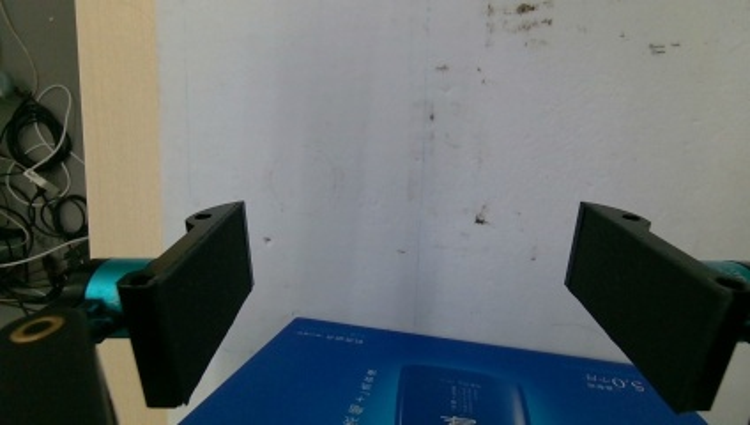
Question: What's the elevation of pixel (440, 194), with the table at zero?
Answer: 0.000 m

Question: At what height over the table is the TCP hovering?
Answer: 0.150 m

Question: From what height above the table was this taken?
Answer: 0.261 m

